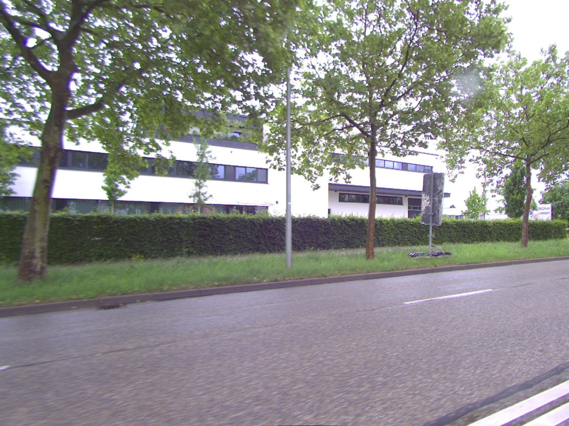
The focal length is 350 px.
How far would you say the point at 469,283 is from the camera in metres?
8.67

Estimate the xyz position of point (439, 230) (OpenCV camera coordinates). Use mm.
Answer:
(9822, 1042, 21520)

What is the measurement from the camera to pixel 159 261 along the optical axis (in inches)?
433

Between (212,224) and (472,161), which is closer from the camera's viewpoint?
(212,224)

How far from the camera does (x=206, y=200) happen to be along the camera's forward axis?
29875 mm

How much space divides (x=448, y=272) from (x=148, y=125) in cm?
1164

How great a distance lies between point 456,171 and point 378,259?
10.9 metres

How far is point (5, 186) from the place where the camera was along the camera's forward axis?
22325 millimetres

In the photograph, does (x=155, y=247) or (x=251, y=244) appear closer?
(x=155, y=247)

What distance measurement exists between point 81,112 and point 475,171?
22.4 meters

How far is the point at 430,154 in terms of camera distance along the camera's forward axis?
42.2m

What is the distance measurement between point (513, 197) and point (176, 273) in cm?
3282

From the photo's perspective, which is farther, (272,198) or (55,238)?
(272,198)

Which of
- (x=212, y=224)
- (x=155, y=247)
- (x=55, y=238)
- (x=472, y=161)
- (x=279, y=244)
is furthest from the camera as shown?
(x=472, y=161)

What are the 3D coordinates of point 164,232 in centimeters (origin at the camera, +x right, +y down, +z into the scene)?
(-462, 73, 1397)

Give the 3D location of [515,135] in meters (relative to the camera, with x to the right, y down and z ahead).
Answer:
(11.93, -3.88, 17.35)

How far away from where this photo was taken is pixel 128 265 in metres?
9.88

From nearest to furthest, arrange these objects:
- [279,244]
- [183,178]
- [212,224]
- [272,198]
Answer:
[212,224] < [279,244] < [183,178] < [272,198]

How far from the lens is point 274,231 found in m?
16.2

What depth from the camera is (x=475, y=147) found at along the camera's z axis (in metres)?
18.9

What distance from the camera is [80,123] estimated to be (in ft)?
44.5

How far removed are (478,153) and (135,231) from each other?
17.5 metres

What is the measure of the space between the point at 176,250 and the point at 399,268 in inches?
333
